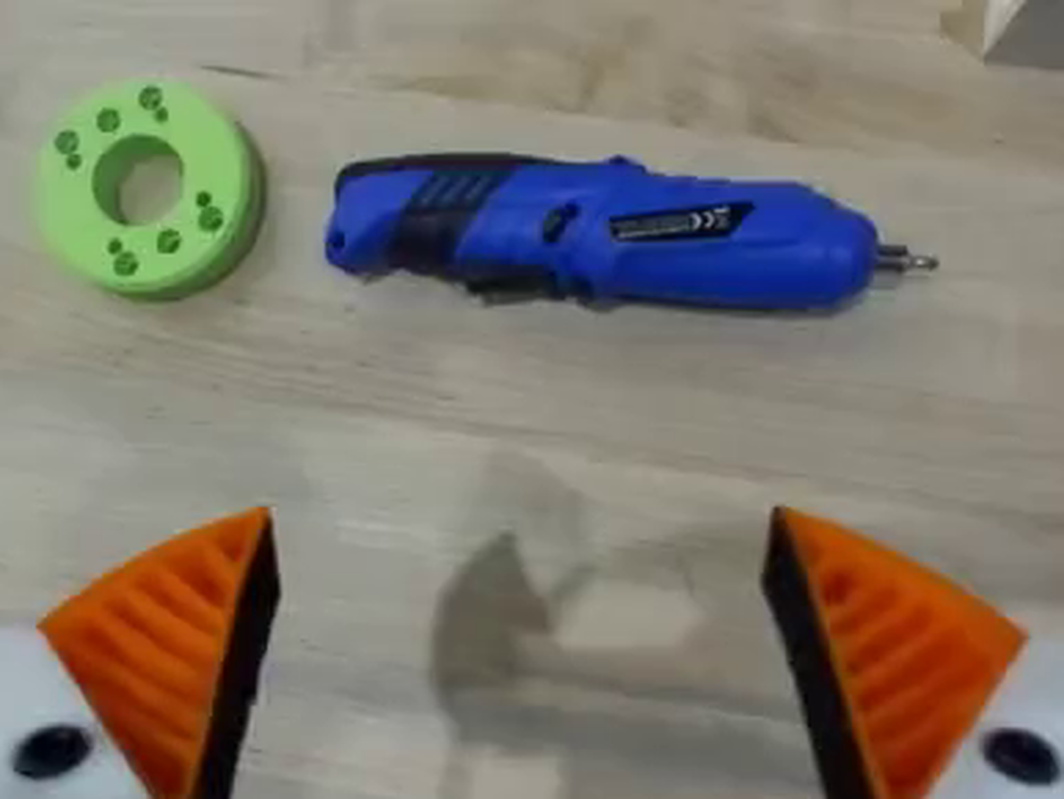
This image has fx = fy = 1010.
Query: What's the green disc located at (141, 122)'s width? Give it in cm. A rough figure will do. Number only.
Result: 9
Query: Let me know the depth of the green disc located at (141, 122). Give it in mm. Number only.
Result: 404
